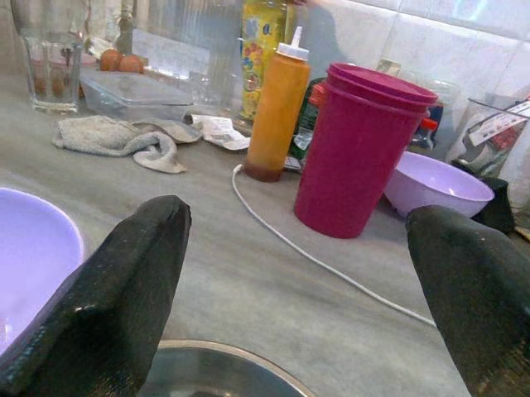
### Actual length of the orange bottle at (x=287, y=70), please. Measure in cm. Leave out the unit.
18.1

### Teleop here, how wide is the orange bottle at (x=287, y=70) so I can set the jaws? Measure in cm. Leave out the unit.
4.8

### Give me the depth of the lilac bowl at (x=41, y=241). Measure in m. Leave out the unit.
0.185

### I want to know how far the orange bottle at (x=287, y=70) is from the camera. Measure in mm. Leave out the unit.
372

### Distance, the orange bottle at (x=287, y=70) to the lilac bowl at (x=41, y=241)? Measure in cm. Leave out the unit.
28.9

